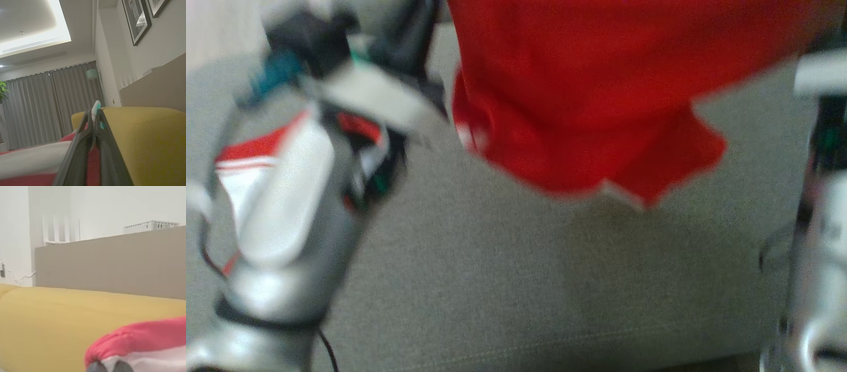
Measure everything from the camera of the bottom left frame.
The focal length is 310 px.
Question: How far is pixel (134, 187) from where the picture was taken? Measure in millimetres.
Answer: 1557 millimetres

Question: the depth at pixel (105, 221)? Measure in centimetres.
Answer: 173.5 centimetres

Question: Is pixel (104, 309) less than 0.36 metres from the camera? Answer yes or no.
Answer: no

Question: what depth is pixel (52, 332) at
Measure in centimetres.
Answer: 100.1 centimetres

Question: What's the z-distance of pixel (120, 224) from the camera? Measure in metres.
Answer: 1.632 metres

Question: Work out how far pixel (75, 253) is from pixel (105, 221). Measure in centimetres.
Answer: 33.5 centimetres

